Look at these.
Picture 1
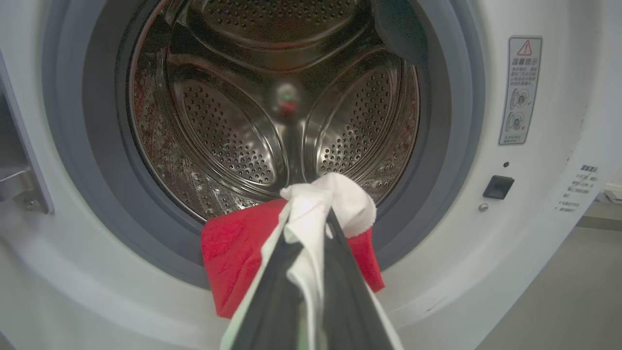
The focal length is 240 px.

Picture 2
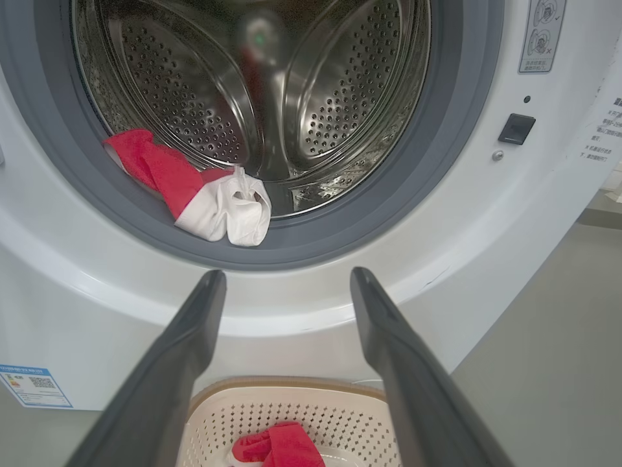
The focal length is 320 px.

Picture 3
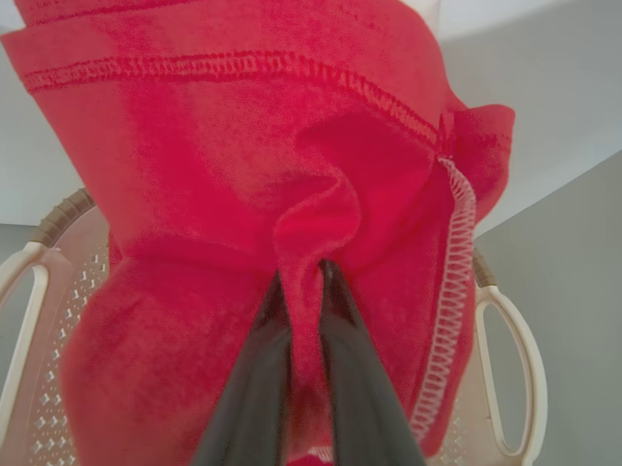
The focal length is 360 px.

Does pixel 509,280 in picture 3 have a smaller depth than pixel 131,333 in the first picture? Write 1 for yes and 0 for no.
0
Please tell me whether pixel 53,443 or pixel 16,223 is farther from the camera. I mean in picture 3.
Pixel 16,223
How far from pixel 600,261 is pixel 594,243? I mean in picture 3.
~0.029 m
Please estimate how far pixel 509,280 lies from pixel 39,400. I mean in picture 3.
~0.507 m
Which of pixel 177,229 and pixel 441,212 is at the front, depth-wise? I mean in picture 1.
Pixel 441,212
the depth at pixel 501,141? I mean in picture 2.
~0.263 m
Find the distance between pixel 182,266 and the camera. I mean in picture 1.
~0.249 m
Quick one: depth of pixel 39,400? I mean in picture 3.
~0.199 m
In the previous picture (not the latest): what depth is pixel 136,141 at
~0.284 m
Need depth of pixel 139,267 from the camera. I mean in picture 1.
~0.243 m
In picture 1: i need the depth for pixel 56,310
~0.232 m
